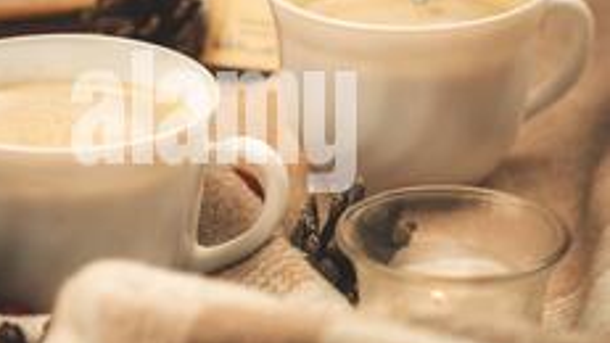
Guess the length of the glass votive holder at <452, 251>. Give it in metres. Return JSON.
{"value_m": 0.061}
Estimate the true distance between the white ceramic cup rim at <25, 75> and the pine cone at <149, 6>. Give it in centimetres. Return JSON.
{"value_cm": 10.0}
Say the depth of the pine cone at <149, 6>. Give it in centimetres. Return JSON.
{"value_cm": 80.6}
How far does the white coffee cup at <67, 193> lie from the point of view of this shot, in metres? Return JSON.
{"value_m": 0.648}
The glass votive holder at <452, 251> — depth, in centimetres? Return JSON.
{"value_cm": 68.3}
